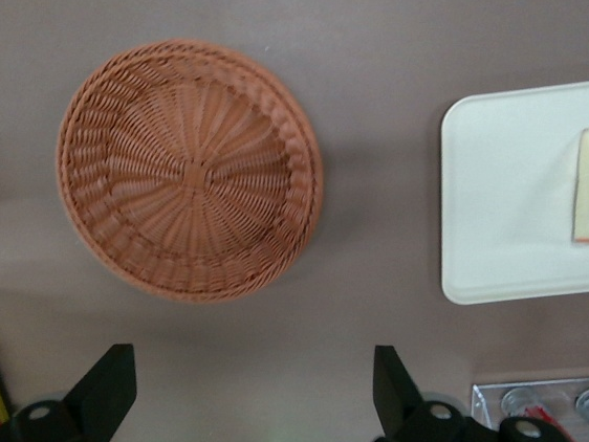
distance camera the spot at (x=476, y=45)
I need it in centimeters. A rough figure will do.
It's about 45 centimeters away.

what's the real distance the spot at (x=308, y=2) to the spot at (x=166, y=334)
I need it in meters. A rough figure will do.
approx 0.46 meters

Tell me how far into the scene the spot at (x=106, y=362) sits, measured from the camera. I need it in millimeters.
The depth is 129 millimeters.

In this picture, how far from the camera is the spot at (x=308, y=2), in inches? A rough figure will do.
It's about 17 inches away.

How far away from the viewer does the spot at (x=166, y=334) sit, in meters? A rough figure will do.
It's roughly 0.57 meters from the lens.

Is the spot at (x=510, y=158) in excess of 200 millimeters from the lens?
Yes

